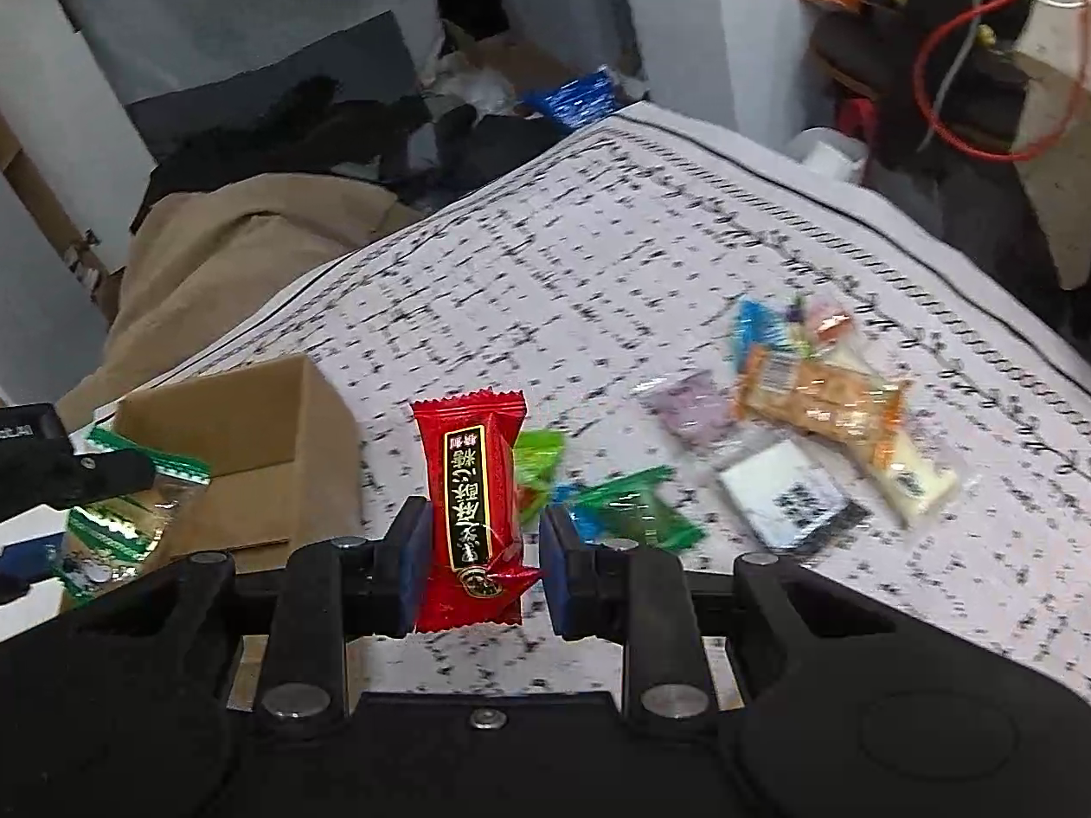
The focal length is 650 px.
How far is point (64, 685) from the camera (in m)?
0.050
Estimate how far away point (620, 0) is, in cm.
125.9
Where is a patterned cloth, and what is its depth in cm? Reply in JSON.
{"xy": [596, 273], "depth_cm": 49.6}
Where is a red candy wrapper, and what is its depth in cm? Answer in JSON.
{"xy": [476, 582], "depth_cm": 12.9}
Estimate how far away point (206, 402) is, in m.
0.397
